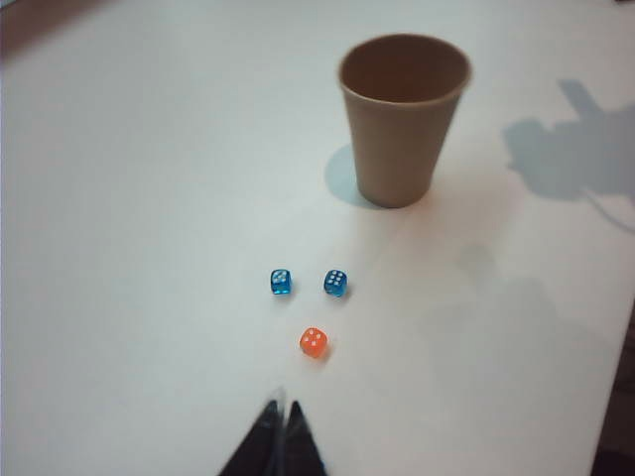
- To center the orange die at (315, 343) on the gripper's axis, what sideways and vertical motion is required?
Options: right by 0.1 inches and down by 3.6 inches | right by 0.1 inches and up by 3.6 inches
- right by 0.1 inches and down by 3.6 inches
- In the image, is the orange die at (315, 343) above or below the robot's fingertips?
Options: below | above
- above
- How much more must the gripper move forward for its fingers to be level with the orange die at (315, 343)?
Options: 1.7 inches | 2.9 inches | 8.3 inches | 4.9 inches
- 4.9 inches
